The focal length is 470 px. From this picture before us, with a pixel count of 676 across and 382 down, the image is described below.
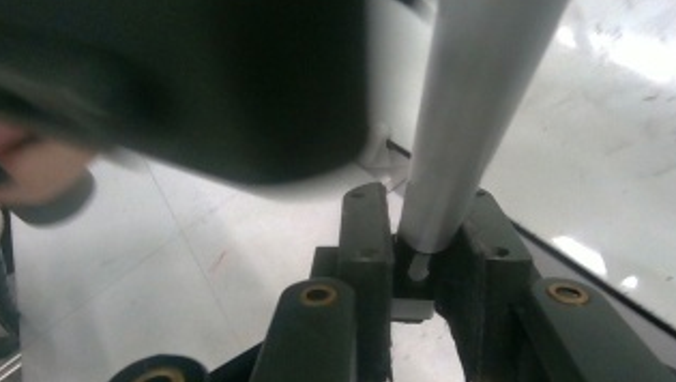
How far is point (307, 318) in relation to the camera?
0.064 metres

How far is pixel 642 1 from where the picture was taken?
0.142m

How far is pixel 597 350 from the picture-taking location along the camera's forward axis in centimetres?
5.5

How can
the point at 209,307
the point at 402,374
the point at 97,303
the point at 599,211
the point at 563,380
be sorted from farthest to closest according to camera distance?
1. the point at 97,303
2. the point at 209,307
3. the point at 402,374
4. the point at 599,211
5. the point at 563,380

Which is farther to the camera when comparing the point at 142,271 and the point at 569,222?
the point at 142,271

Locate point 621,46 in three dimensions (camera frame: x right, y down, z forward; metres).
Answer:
(0.093, -0.048, 0.146)

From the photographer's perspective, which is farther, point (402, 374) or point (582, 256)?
point (402, 374)

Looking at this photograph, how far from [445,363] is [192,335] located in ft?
0.420

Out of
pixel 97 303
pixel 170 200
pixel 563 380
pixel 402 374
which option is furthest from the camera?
pixel 170 200

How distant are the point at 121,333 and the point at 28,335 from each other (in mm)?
66

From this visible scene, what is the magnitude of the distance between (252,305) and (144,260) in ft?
0.295

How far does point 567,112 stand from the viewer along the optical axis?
15.9 cm

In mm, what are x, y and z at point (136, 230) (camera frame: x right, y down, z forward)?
(-128, 25, 307)

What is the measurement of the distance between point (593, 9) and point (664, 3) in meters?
0.022

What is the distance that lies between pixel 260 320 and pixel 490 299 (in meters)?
0.173

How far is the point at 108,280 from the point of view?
0.938 ft

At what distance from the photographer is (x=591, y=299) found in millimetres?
65

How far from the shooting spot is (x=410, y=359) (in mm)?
187

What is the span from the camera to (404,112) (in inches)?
8.74

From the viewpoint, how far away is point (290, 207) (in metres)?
0.270

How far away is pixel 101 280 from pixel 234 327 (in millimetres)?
108

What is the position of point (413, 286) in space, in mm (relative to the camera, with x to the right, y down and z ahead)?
(15, 19, 92)

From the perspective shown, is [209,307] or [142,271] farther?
[142,271]
